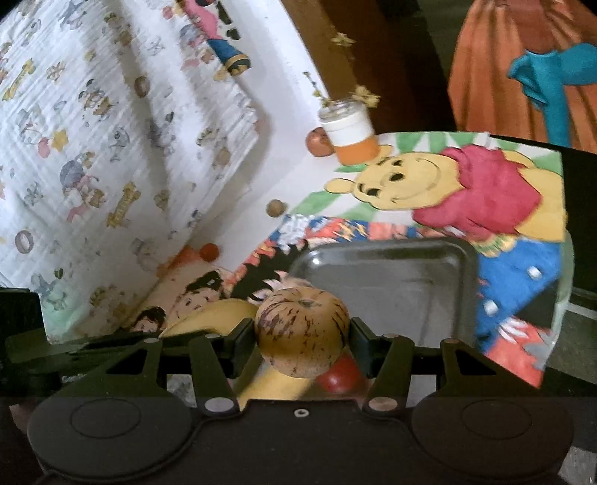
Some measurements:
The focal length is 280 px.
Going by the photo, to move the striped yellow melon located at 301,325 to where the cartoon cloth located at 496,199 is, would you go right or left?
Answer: right
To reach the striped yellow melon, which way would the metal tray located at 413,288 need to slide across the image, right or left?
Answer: left
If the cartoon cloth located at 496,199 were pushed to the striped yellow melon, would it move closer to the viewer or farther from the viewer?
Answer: closer
